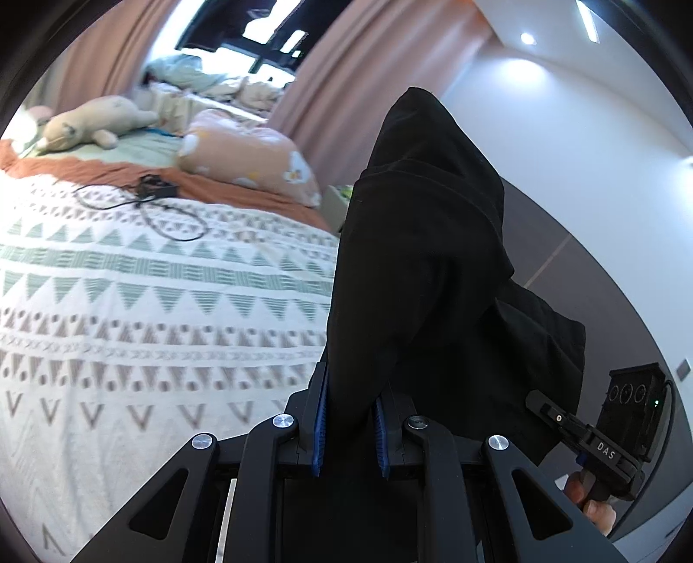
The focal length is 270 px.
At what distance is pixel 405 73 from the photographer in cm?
124.7

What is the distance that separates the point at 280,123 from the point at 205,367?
1462mm

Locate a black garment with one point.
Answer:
[429,268]

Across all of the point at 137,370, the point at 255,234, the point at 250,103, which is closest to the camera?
the point at 137,370

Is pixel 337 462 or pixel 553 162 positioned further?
pixel 553 162

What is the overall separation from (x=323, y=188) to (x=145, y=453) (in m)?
1.791

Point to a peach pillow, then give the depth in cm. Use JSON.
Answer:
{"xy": [246, 155], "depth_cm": 86.7}

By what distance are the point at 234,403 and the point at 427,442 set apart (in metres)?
0.375

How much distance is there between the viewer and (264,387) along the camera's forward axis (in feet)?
1.369

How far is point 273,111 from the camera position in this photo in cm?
121.8

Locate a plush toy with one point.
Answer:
(90, 121)

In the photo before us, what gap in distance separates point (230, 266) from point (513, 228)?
138.5 centimetres

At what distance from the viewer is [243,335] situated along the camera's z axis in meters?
0.474

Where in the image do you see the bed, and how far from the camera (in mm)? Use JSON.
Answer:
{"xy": [130, 304], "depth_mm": 355}

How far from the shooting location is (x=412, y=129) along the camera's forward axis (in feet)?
0.324

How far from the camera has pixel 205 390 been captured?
0.347 m

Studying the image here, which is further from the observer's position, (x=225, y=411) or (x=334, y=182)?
(x=334, y=182)

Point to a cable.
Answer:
(147, 203)

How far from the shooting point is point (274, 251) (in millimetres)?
708

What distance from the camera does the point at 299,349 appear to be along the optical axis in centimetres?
52.5

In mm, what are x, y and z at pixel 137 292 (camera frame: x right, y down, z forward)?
(-393, -16, 383)

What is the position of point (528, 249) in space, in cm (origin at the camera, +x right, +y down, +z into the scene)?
(95.5, -26.9, 116.5)
